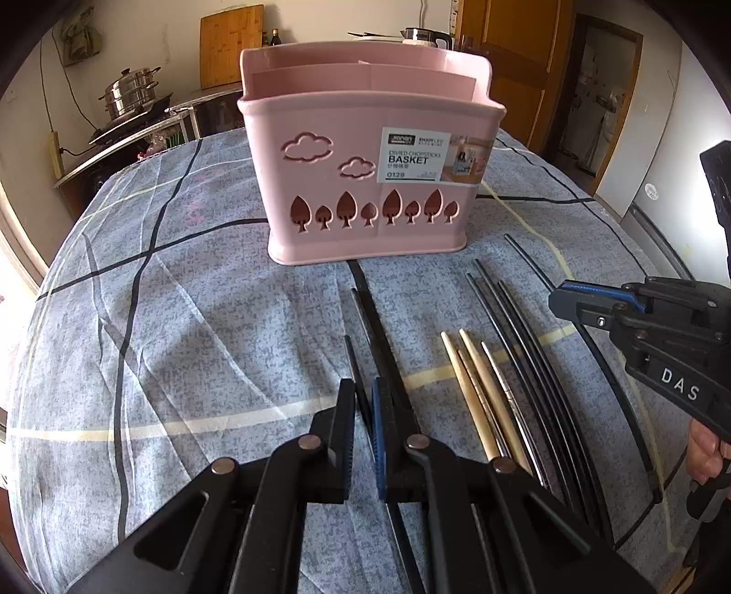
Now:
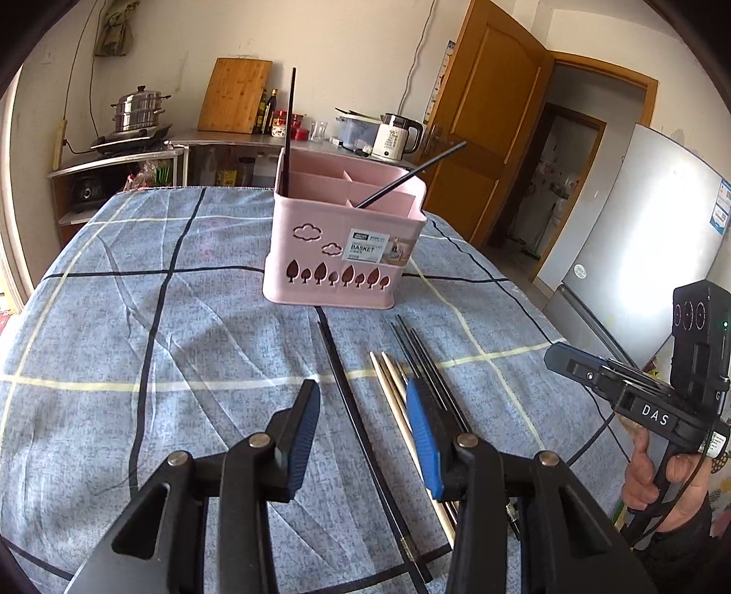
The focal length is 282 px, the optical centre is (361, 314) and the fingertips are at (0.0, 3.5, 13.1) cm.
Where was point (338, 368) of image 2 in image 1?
[389, 371]
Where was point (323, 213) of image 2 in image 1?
[328, 110]
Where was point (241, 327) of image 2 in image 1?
[231, 320]
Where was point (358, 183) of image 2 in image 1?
[382, 65]
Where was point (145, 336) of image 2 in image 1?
[116, 356]
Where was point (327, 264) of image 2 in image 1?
[354, 194]
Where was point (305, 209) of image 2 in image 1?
[293, 110]
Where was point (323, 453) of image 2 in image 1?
[368, 529]
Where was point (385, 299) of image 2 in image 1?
[455, 236]
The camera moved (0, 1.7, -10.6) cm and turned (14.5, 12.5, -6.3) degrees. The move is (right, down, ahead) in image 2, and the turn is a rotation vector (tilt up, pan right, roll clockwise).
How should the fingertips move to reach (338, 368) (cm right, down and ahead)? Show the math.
Match in image 1: (389, 371)
Lens distortion: small
Corrected for the turn = (389, 371) rotated by (-14.5, -12.5, 6.3) degrees = (315, 451)
Parallax in y = 451 - 368 = 83 px
Pixels from centre = 451 - 314 = 137 px
Depth = (focal length × move down - pixels from centre × move ahead) / parallax = (282 × 1.7 - 137 × (-10.6)) / 83 = (479.4 - (-1452.2)) / 83 = 1931.6 / 83 = 23.3 cm
Right of the camera = (x - centre x) × depth / focal length = (338 - 361) × 23.3 / 282 = -1.9 cm
Down from the camera = (y - centre y) × depth / focal length = (368 - 314) × 23.3 / 282 = 4.5 cm
Offset = (right, down, depth) - fingertips = (-1.9, 4.5, 23.3) - (0.0, 3.5, 13.1) = (-1.9, 1.0, 10.2) cm
Would the fingertips close on that exact spot? no
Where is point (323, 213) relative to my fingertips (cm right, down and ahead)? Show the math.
Match in image 1: (328, 110)
Lens distortion: noticeable, but triangulation still works here
Corrected for the turn = (328, 110) rotated by (-14.5, -12.5, 6.3) degrees = (289, 193)
Parallax in x = 289 - 323 = -34 px
Pixels from centre = 289 - 361 = -72 px
Depth = (focal length × move right - pixels from centre × move ahead) / parallax = (282 × 0 - (-72) × (-10.6)) / (-34) = (0 - 763.2) / (-34) = -763.2 / (-34) = 22.4 cm
Right of the camera ≈ -3.2 cm
Down from the camera ≈ -8.5 cm
Offset = (right, down, depth) - fingertips = (-3.2, -8.5, 22.4) - (0.0, 3.5, 13.1) = (-3.2, -12.0, 9.3) cm
Would the fingertips close on that exact spot? no
